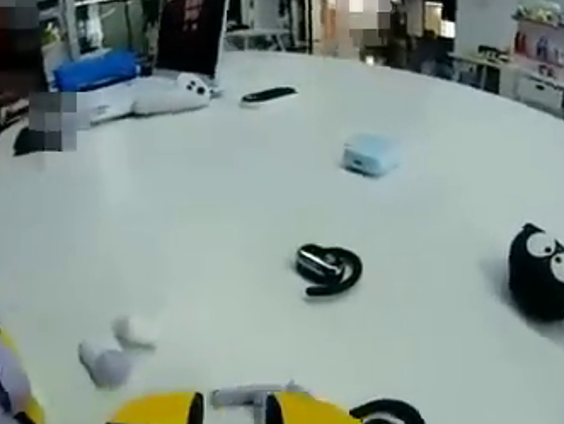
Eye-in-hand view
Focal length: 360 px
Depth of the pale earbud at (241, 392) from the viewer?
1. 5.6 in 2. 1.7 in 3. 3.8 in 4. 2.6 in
1. 5.6 in
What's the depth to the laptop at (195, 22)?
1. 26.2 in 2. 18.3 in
1. 26.2 in
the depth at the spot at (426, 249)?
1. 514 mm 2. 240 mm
2. 240 mm
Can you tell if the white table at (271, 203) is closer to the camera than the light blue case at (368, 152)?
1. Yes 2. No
1. Yes
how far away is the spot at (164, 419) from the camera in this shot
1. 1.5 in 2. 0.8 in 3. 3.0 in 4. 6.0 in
3. 3.0 in
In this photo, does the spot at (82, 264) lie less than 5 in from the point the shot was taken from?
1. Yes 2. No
2. No
